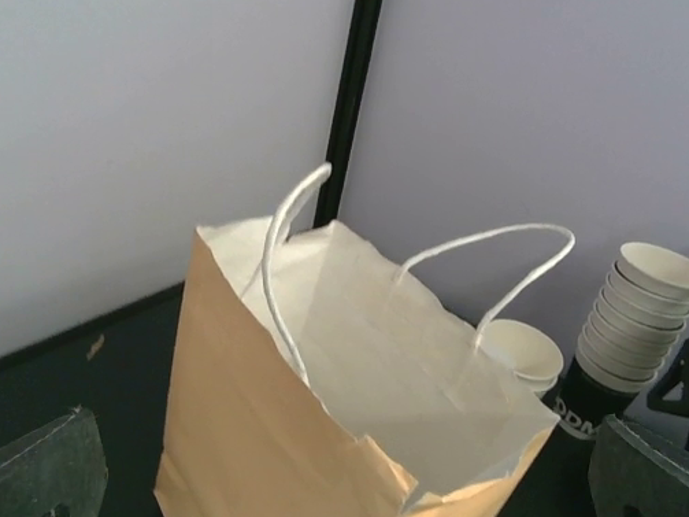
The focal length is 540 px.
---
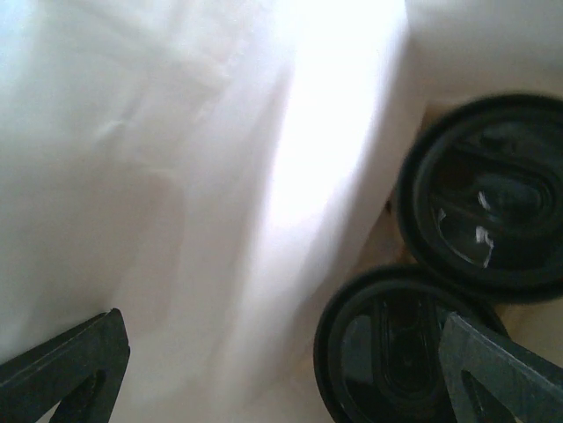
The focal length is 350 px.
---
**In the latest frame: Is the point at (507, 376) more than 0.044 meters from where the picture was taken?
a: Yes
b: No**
a

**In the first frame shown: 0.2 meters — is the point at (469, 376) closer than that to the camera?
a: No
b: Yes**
a

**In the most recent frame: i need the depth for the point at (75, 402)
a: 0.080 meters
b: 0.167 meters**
a

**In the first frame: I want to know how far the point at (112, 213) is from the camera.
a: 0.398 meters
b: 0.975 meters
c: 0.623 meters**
c

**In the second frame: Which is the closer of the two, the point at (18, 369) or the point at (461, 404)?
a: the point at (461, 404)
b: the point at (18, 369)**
b

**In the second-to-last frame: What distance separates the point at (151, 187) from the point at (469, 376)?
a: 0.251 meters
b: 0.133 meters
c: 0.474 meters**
c

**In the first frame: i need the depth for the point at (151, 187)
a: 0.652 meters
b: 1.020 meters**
a

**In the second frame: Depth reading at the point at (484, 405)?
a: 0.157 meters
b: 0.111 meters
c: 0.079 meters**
c

